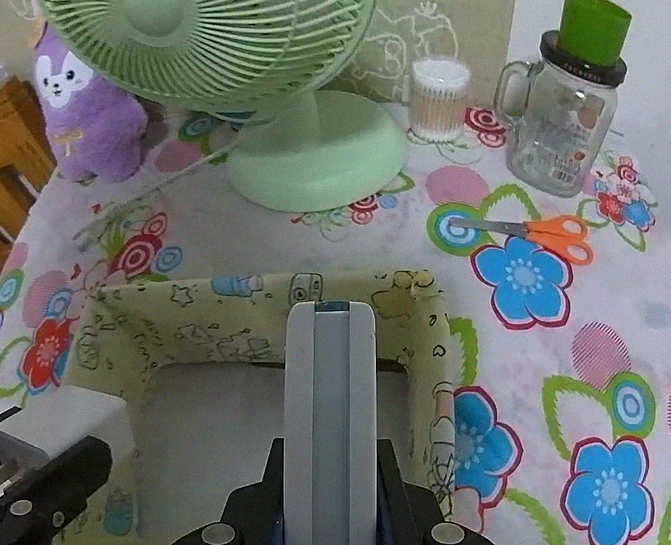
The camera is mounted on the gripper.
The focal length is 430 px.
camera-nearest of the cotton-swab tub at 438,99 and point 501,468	point 501,468
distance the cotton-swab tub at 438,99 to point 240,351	283mm
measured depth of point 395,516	76mm
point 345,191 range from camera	364mm
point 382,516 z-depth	80mm
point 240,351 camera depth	251mm
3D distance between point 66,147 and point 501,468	502mm
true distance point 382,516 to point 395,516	5mm
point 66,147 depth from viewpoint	386mm
